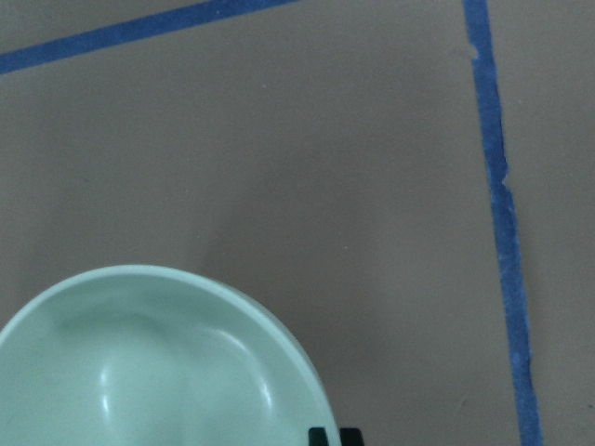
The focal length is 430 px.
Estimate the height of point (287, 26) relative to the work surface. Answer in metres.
Roughly 0.000 m

